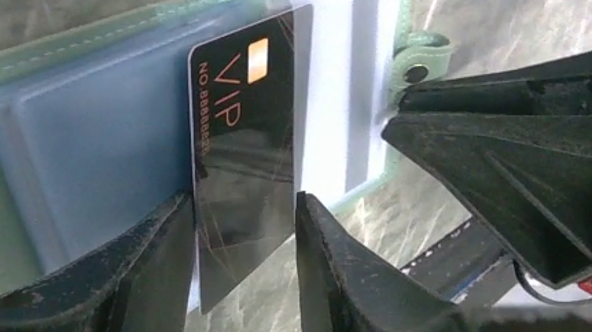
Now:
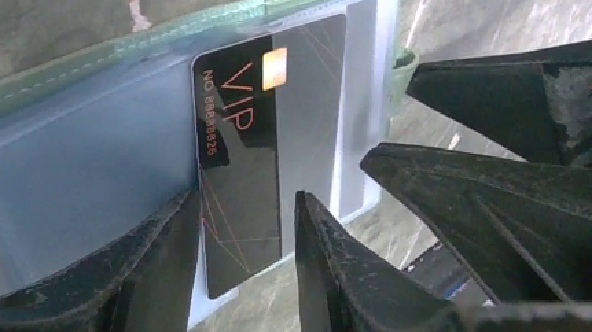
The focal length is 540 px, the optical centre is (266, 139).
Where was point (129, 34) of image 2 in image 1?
[168, 0]
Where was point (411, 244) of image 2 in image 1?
[429, 229]
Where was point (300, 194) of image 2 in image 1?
moved
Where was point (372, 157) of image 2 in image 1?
[392, 125]
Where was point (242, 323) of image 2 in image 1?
[265, 294]
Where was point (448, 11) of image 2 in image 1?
out of view
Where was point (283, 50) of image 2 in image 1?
moved
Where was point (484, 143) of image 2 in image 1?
hidden
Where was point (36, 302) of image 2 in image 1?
on the gripper
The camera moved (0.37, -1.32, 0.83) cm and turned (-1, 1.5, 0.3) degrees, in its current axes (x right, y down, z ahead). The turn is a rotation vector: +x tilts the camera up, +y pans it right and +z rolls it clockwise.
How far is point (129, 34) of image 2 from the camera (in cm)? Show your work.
In image 1: (168, 0)
Lens distortion: small
Without the rotation = (168, 0) rotated by (1, -1.5, -0.3) degrees = (152, -10)
Disparity in y = -10 - 34 = -44 px
Pixels from centre = -10 - 139 = -149 px
Depth = (focal length * move down - pixels from centre * move ahead) / disparity = (540 * (-1.32) - (-149) * 0.83) / (-44) = (-712.8 - (-123.67)) / (-44) = -589.13 / (-44) = 13.4 cm
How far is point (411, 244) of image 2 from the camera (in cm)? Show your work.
In image 1: (429, 229)
Lens distortion: small
Without the rotation = (429, 229) rotated by (1, -1.5, -0.3) degrees = (414, 218)
Disparity in y = 218 - 244 = -26 px
Pixels from centre = 218 - 139 = 79 px
Depth = (focal length * move down - pixels from centre * move ahead) / disparity = (540 * (-1.32) - 79 * 0.83) / (-26) = (-712.8 - 65.57) / (-26) = -778.37 / (-26) = 29.9 cm
